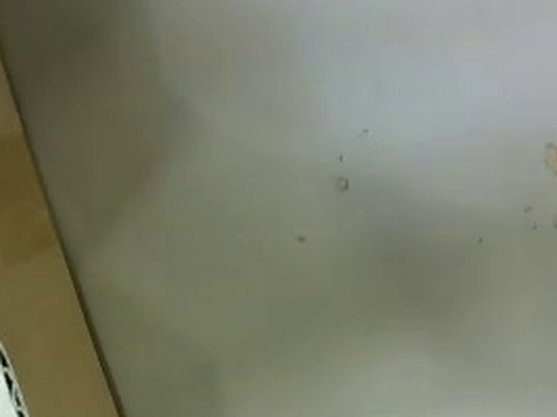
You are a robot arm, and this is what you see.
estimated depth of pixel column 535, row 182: 26.3 cm
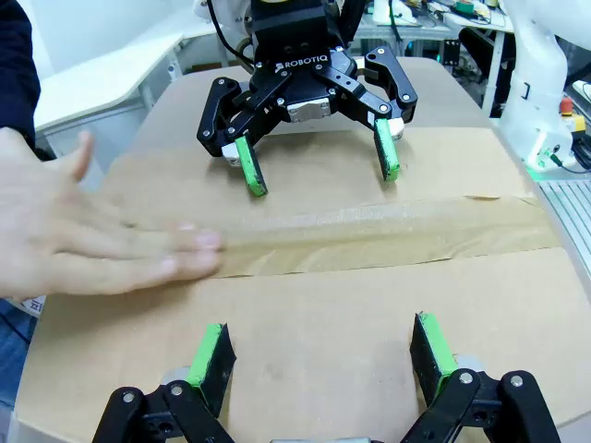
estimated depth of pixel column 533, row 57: 44.6 cm
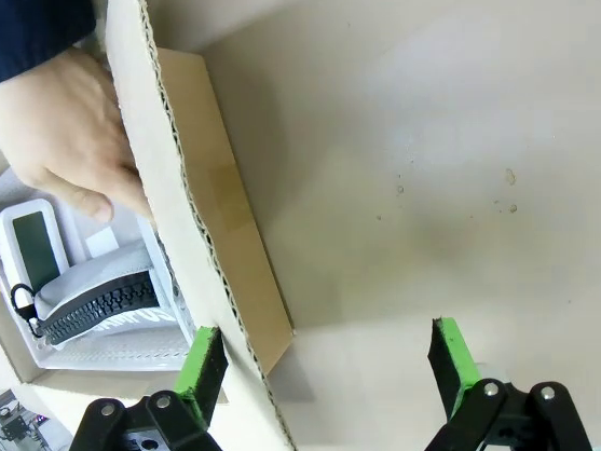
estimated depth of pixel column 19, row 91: 19.0 cm
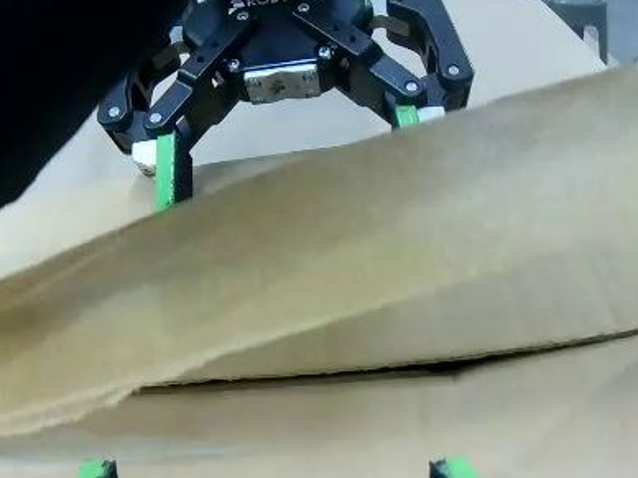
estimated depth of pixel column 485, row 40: 58.3 cm
